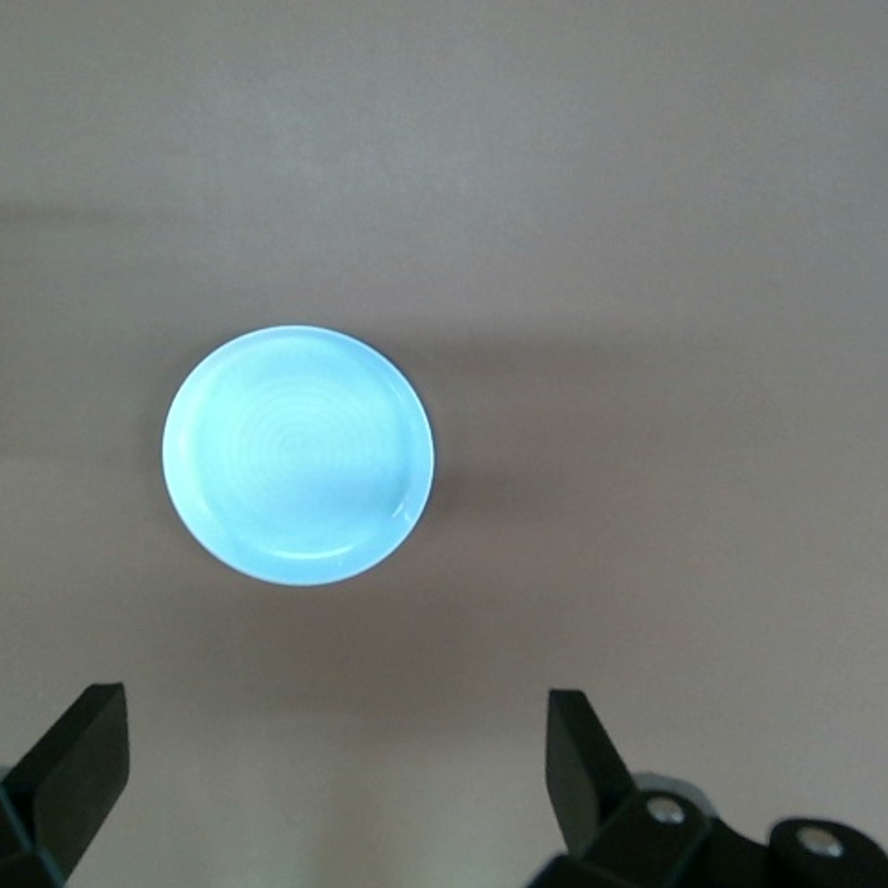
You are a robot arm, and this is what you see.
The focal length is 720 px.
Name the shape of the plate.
Round

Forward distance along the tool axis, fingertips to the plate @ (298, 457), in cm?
about 35.1 centimeters

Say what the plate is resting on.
The plate is resting on a plain greyish-brown surface.

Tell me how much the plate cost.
I can't tell what the plate cost from this photo.

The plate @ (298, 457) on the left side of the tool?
yes

